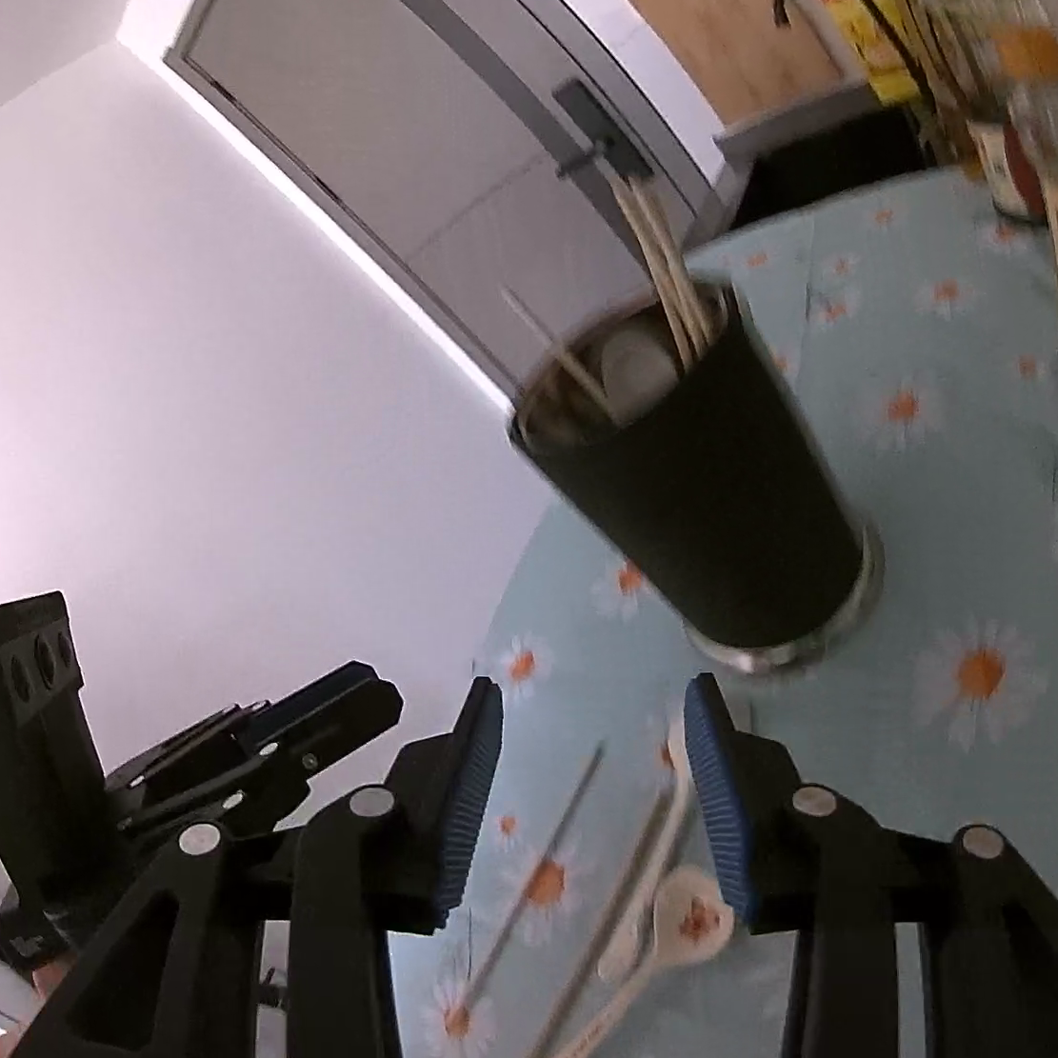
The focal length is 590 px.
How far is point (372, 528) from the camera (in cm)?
154.0
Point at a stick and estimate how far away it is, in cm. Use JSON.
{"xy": [661, 805], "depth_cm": 27.2}
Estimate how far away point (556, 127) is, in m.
1.02
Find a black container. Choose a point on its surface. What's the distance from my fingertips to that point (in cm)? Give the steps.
Where the fingertips would meet: pixel (594, 710), depth ≈ 12.9 cm
Black container: pixel (714, 490), depth ≈ 20.7 cm
Forward = object depth - fingertip depth = 20.7 - 12.9 = 7.8 cm
Right of the fingertips ≈ 4.4 cm
Down from the fingertips ≈ -5.7 cm
Total distance = √(forward² + right² + down²) = √(7.8² + 4.4² + (-5.7)²) = 10.6 cm
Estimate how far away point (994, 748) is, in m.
0.18
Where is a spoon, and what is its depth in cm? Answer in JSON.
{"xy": [692, 920], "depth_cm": 21.8}
